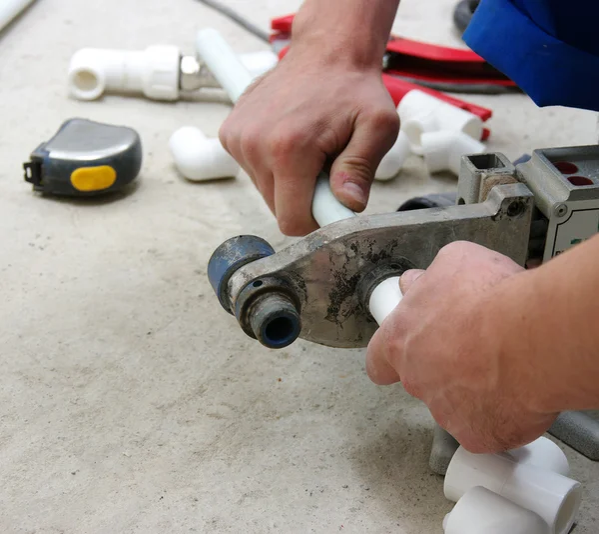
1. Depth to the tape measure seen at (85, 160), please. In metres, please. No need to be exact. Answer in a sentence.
The depth of the tape measure seen at (85, 160) is 0.75 metres.
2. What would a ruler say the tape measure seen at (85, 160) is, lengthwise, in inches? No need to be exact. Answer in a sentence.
Lengthwise, the tape measure seen at (85, 160) comes in at around 3 inches.
